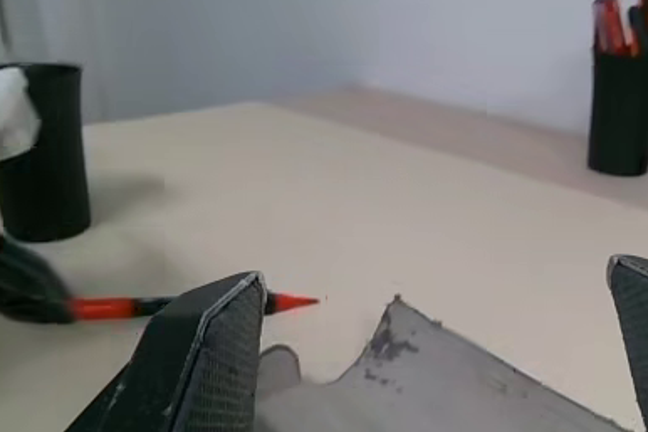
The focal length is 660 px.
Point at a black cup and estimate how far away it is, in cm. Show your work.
Location: (616, 76)
Endpoints: (628, 176), (636, 55)
Apparent size = √((636 − 628)² + (176 − 55)²) = 121 px
Real size ≈ 11.3 cm
Depth = focal length × real size / apparent size = 660 × 11.3 / 121 = 61.6 cm
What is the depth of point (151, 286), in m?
0.404
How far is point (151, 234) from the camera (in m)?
0.480
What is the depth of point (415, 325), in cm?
31.7
